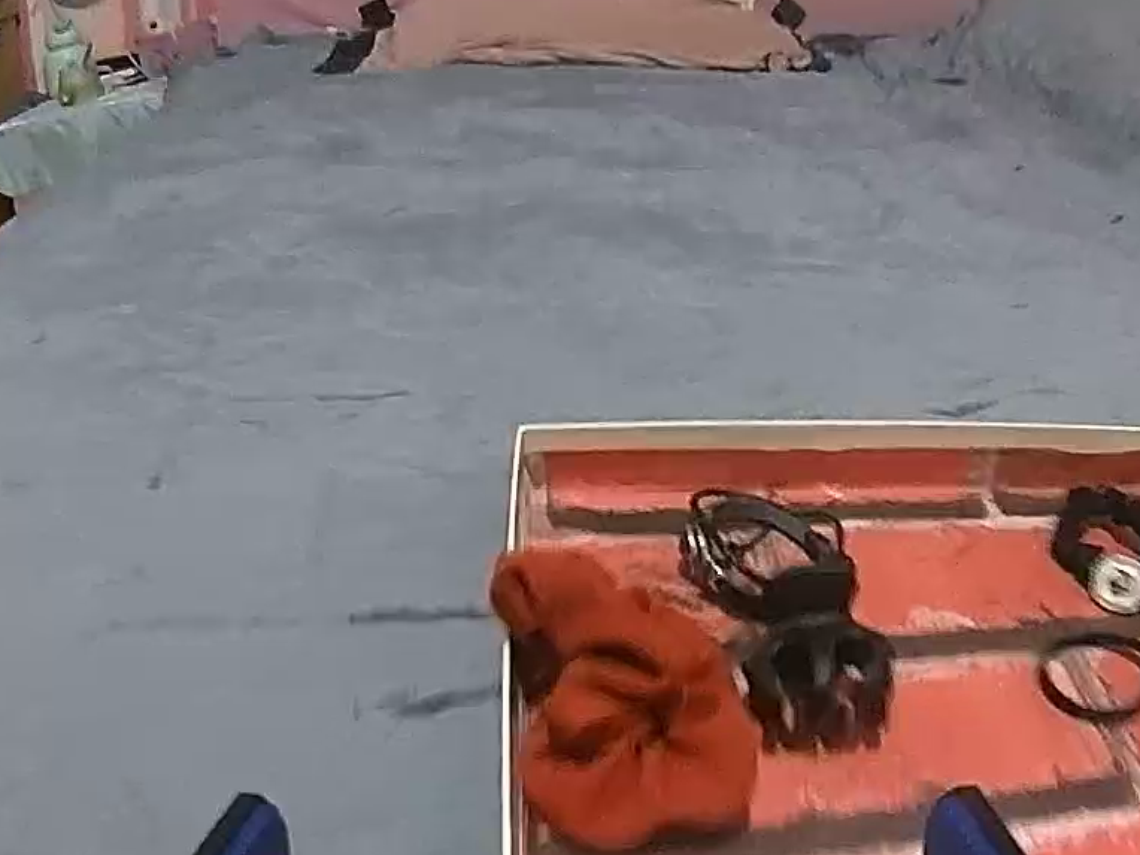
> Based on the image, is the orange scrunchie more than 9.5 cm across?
No
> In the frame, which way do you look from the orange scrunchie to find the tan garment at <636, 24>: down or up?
up
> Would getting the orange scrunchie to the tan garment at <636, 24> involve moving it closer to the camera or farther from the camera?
farther
